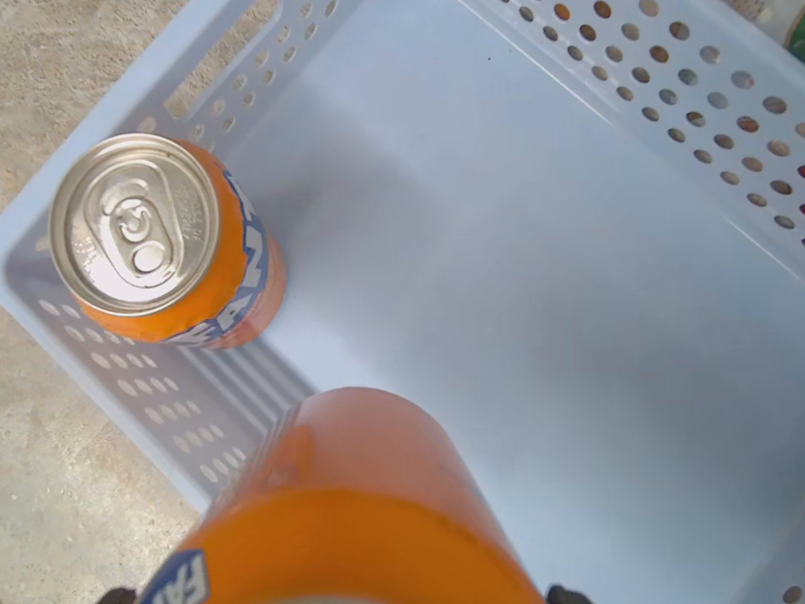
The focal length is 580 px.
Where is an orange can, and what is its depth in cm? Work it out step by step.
Location: (168, 258)
Opposite edges: (79, 304), (244, 196)
Apparent span = √((244 - 79)² + (304 - 196)²) = 197 px
True span ≈ 6.0 cm
Distance from the camera = focal length × true span / apparent span = 580 × 6.0 / 197 = 17.7 cm
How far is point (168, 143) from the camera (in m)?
0.184
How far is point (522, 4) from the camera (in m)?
0.277
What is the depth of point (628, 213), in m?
0.285
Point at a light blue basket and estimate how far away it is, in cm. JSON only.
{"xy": [709, 322], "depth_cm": 27.5}
